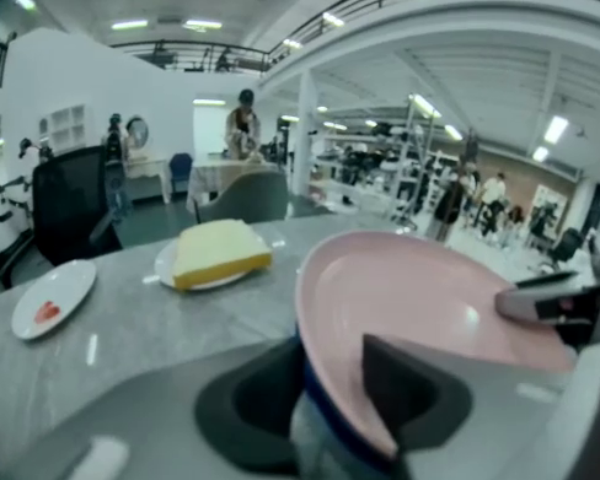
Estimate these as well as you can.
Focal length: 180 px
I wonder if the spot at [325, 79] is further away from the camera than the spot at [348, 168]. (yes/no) yes
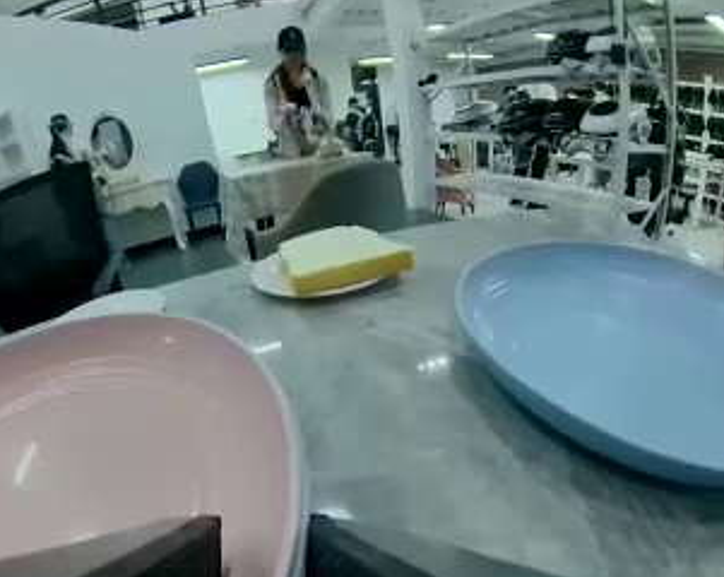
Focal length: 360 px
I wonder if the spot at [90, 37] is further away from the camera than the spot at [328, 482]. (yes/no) yes
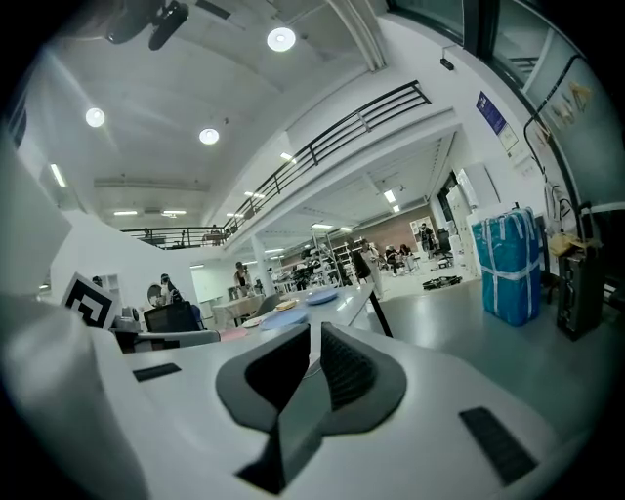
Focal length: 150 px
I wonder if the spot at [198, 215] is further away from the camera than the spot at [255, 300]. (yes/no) yes
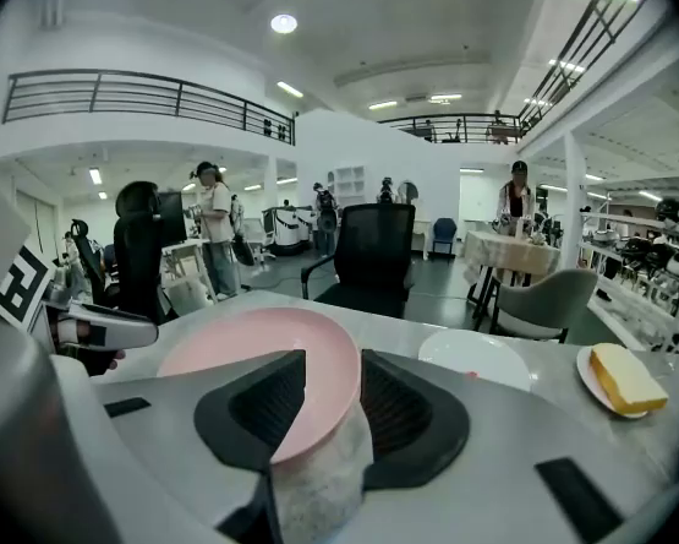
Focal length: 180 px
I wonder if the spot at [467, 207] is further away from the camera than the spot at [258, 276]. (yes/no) yes
